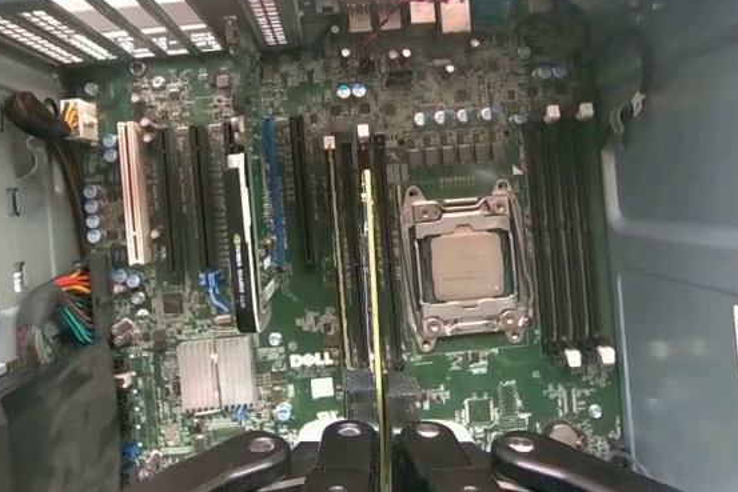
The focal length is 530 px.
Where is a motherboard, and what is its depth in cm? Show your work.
Position in the image: (315, 215)
Endpoints: (115, 271), (602, 229)
Apparent span = √((602 - 115)² + (271 - 229)²) = 489 px
Physical span ≈ 30.1 cm
Distance = focal length · physical span / apparent span = 530 · 30.1 / 489 = 32.6 cm
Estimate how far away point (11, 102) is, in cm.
26.4
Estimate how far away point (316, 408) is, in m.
0.328
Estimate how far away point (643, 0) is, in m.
0.264
